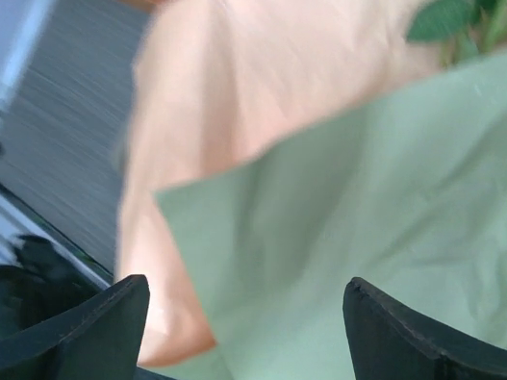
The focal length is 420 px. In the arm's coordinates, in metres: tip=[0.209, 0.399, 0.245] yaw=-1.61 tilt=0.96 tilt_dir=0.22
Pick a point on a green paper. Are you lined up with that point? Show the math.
Green paper: pixel (424, 196)
Spot straight below the gripper: (329, 267)
Error right in the image ~ 0.070 m
Error up in the image ~ 0.051 m
Image right, in the arm's axes = (cos(yaw), sin(yaw)) = (cos(-1.61), sin(-1.61)) = (-0.039, -0.999)
Image up, in the arm's axes = (-sin(yaw), cos(yaw)) = (0.999, -0.039)
Move = error right * image right + error up * image up = 0.070 * (-0.039, -0.999) + 0.051 * (0.999, -0.039) = (0.048, -0.072) m
Goal = tip + move = (0.209, 0.399) + (0.048, -0.072) = (0.257, 0.327) m
Length of the move = sqrt(0.048**2 + (-0.072)**2) = 0.087 m
Lined up (within 0.02 m)? 0.087 >= 0.02, so no
